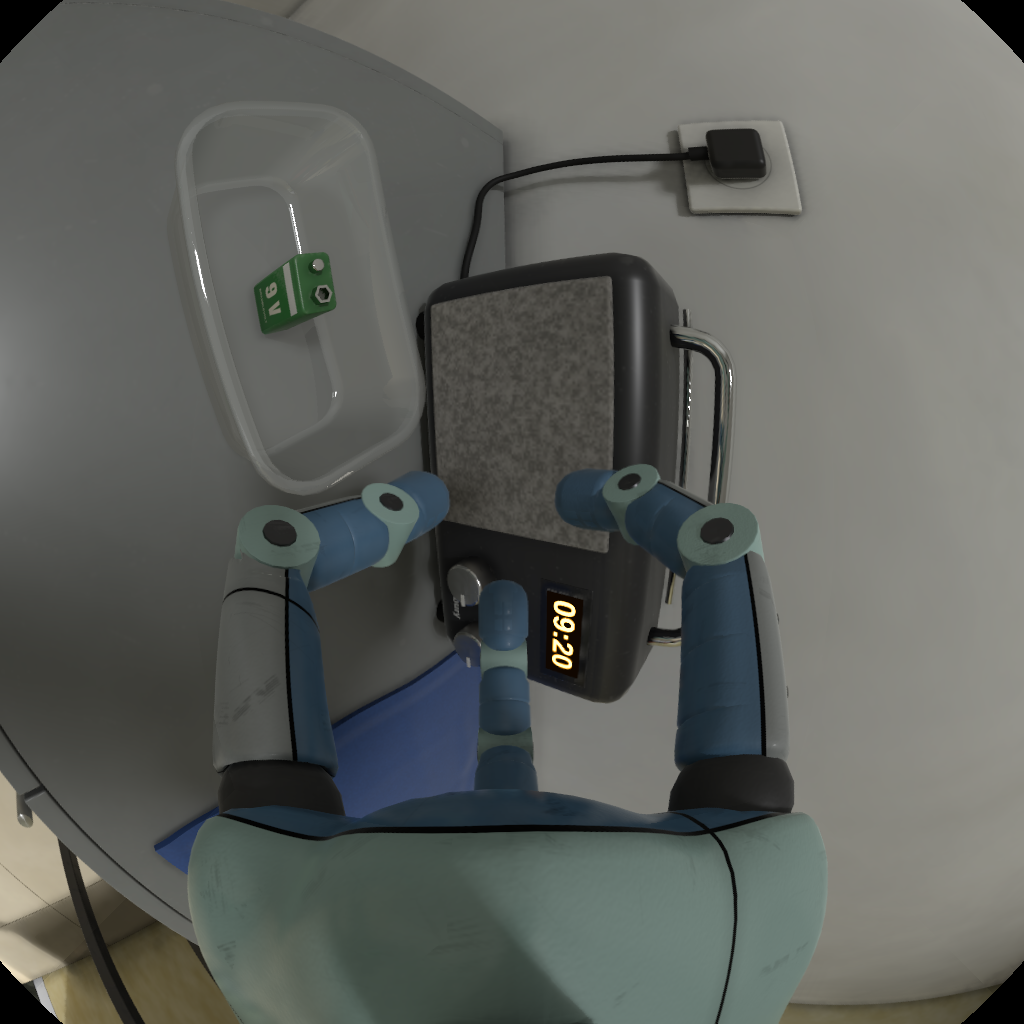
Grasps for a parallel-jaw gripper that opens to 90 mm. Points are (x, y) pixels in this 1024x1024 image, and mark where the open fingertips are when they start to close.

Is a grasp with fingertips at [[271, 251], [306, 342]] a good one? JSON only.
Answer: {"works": true}

